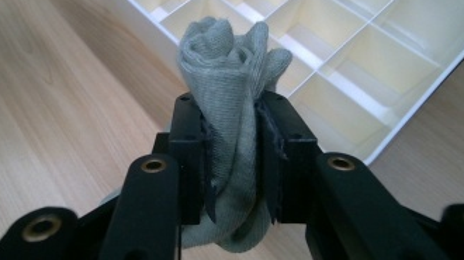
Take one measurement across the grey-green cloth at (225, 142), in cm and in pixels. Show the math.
Actual span ≈ 6.4 cm
Edge pixels: (215, 242), (236, 35)
Span in pixels = √((236 − 215)² + (242 − 35)²) = 208 px
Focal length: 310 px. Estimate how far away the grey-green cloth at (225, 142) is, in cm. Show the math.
Depth = focal length × actual span / span in pixels = 310 × 6.4 / 208 = 9.5 cm
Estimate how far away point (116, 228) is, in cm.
5.1
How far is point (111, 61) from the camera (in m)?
0.29
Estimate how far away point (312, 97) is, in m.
0.24
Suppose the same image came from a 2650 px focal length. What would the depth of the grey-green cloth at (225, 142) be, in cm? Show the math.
Depth = focal length × actual span / span in pixels = 2650 × 6.4 / 208 = 81.5 cm
